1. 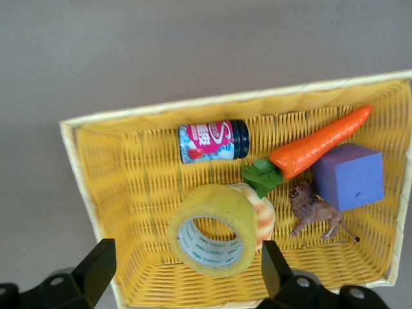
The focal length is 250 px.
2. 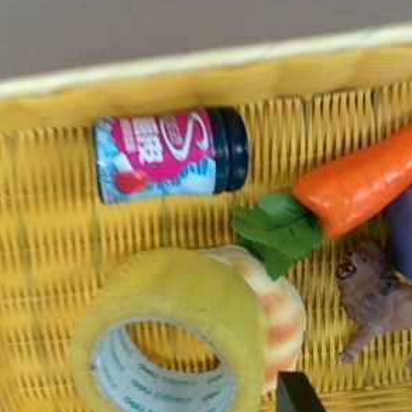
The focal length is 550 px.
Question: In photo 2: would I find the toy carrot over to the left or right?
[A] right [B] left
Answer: A

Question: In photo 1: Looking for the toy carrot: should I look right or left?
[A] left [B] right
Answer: B

